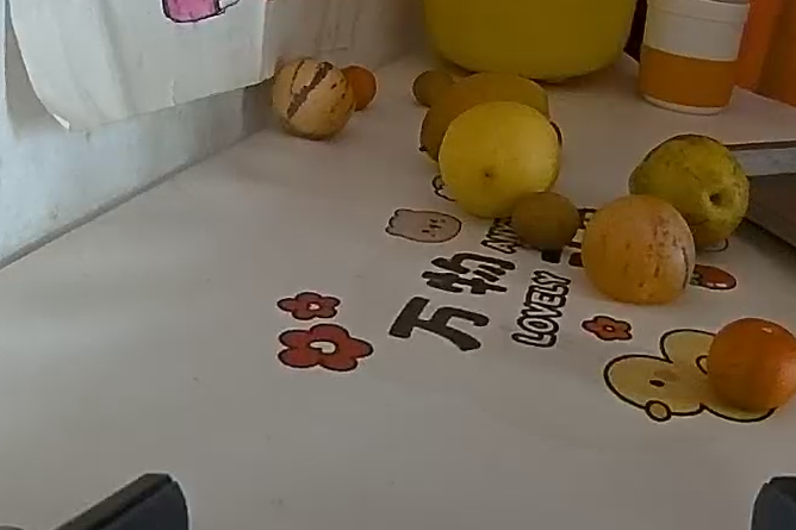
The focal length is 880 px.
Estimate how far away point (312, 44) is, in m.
0.556
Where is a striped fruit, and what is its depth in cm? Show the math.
Location: (313, 100)
Opposite edges: (272, 98), (353, 98)
Size in pixels = 353 - 272 = 81 px
Real size ≈ 4.6 cm
Depth = focal length · real size / size in pixels = 880 · 4.6 / 81 = 50.0 cm
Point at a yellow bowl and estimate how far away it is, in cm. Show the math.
Location: (485, 14)
Opposite edges: (422, 3), (632, 18)
Size in pixels = √((632 - 422)² + (18 - 3)²) = 211 px
Real size ≈ 16.8 cm
Depth = focal length · real size / size in pixels = 880 · 16.8 / 211 = 70.1 cm
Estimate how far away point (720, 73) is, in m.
0.670
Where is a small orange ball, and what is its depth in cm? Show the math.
Location: (757, 365)
Opposite edges: (744, 409), (766, 320)
Size in pixels = √((766 - 744)² + (409 - 320)²) = 92 px
Real size ≈ 3.0 cm
Depth = focal length · real size / size in pixels = 880 · 3.0 / 92 = 28.7 cm
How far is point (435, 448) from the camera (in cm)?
24.4
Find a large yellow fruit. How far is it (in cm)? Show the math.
Location: (498, 149)
Opposite edges: (445, 186), (550, 123)
Size in pixels = √((550 - 445)² + (186 - 123)²) = 122 px
Real size ≈ 5.7 cm
Depth = focal length · real size / size in pixels = 880 · 5.7 / 122 = 41.1 cm
